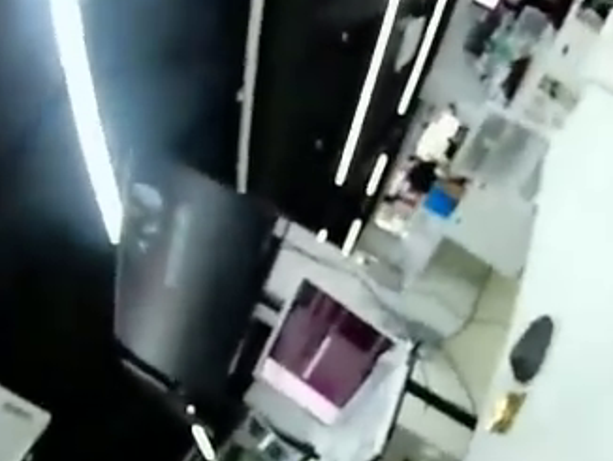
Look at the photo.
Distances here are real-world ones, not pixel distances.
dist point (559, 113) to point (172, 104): 2.48 meters
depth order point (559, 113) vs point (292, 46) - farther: point (292, 46)
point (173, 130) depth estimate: 2.83 meters
